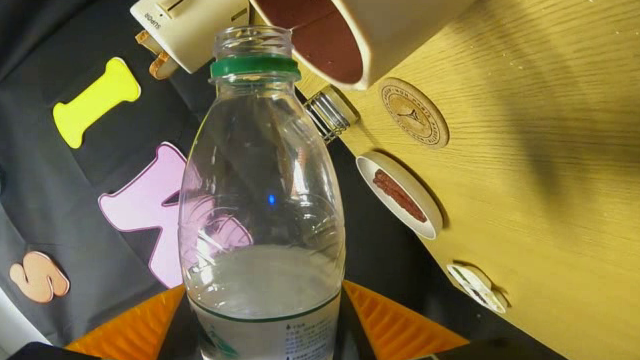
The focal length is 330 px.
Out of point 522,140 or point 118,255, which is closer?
point 522,140

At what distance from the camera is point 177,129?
0.732 metres

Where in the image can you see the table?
(602, 109)

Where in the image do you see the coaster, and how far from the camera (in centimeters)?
(414, 113), 34.3 centimeters

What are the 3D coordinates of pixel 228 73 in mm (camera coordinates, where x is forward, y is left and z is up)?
(99, 29, 40)

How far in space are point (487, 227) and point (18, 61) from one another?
128.9 cm

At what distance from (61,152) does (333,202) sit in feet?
3.042

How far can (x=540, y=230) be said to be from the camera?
0.299 metres

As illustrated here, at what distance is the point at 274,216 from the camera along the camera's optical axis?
0.099m

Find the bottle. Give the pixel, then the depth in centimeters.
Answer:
[262, 229], 9.8 centimeters

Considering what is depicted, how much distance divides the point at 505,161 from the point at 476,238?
0.811 ft

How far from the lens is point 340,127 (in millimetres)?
507

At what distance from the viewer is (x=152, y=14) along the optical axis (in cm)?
37.2

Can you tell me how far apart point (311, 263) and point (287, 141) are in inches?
1.80

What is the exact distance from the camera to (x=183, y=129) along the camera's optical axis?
2.408 ft

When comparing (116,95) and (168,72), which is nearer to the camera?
(168,72)

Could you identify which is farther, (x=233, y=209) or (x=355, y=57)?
(x=355, y=57)

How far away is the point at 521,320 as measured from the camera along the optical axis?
0.532 meters

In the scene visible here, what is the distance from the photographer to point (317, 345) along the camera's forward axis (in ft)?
0.358

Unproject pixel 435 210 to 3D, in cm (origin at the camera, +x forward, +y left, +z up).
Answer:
(48.8, -18.0, -5.6)
